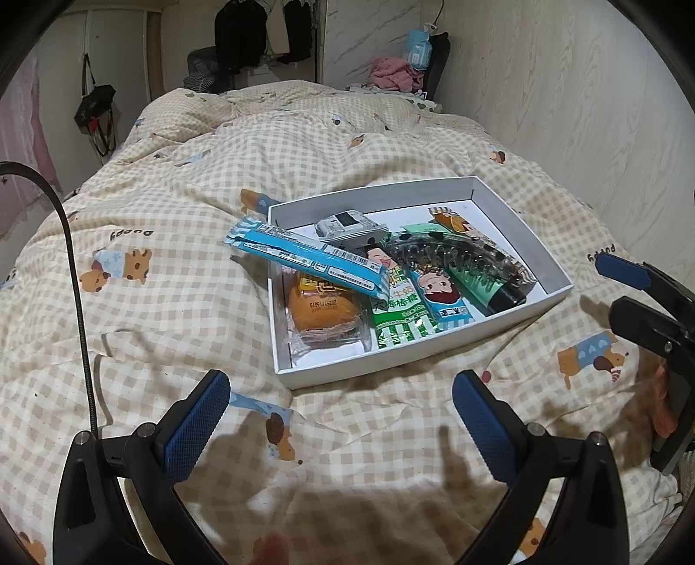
Query: From the viewpoint of this shot, is the spot at column 213, row 314 under 0.4 metres away? (Y/N)
Result: Y
Query: Is the spot at column 385, row 458 or is the spot at column 368, row 207 the farther one from the camera?
Result: the spot at column 368, row 207
Query: Am I right that the spot at column 451, row 283 is closer to the camera than the spot at column 243, row 492, or not? (Y/N)
Result: N
Query: farther from camera: the spot at column 263, row 279 than the spot at column 469, row 400? (Y/N)
Result: Y
Query: Give an estimate of the distance between the spot at column 243, row 492 and the spot at column 451, row 283.
Result: 0.218 metres
